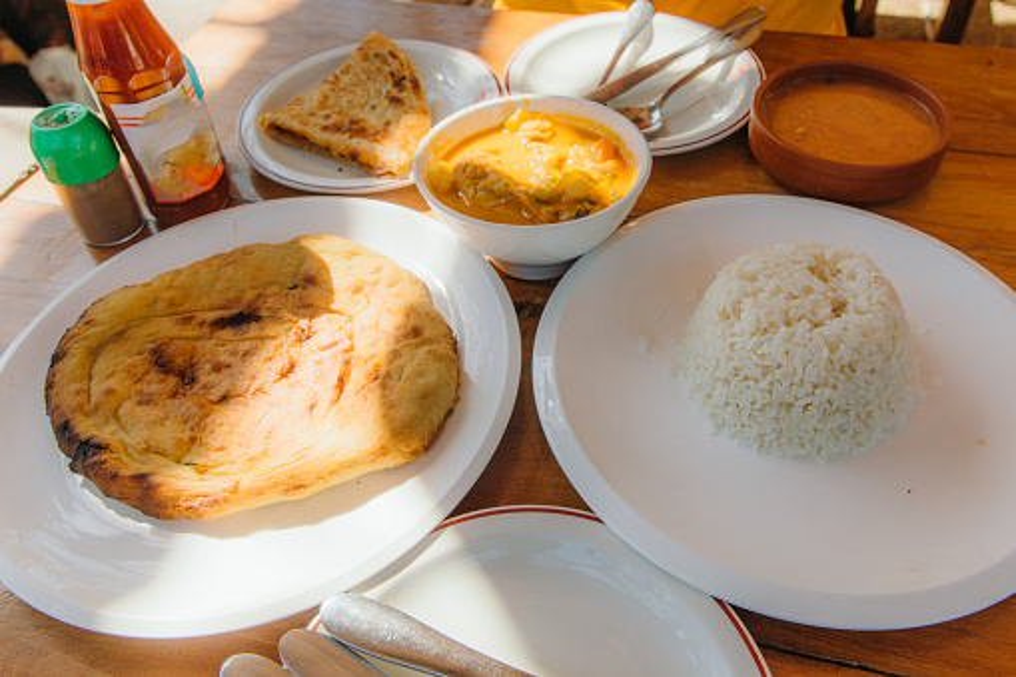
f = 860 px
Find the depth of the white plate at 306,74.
0.641m
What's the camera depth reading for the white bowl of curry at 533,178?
0.490m
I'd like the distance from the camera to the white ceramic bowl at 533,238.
0.443m
